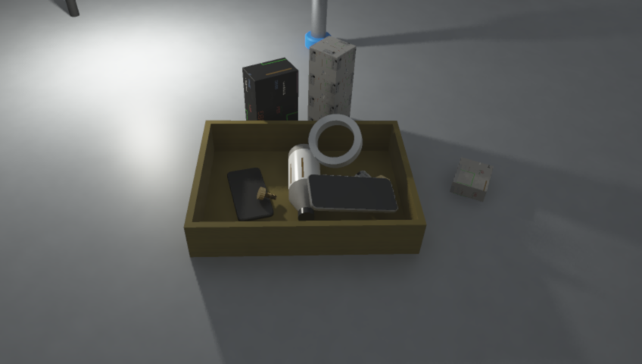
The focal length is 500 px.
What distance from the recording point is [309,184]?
88.7cm

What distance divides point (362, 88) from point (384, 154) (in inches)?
10.84

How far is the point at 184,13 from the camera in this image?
158.9 cm

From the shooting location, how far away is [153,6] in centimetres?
161.8

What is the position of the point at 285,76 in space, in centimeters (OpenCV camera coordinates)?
(-7.2, -21.6, 102.6)

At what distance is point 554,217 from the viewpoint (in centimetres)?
96.9

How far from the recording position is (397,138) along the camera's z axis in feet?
3.325

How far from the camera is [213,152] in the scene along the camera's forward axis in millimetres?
1066

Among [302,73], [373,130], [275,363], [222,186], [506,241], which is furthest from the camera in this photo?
[302,73]

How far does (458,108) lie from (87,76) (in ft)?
3.101

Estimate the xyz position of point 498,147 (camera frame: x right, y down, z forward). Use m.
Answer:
(0.400, -0.078, 1.128)

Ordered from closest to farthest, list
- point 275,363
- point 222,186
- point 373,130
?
point 275,363
point 222,186
point 373,130

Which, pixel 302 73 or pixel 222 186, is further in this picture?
pixel 302 73

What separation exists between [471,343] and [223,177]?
556 millimetres

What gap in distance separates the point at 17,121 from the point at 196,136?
408 mm

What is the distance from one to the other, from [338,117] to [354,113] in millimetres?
242

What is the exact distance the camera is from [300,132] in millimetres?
1053

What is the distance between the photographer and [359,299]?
2.662ft

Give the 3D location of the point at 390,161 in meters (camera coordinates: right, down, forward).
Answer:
(0.148, -0.043, 1.071)

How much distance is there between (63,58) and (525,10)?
1459 mm

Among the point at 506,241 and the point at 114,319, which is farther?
the point at 506,241

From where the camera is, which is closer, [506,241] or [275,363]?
[275,363]

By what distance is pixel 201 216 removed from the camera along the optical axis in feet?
2.971
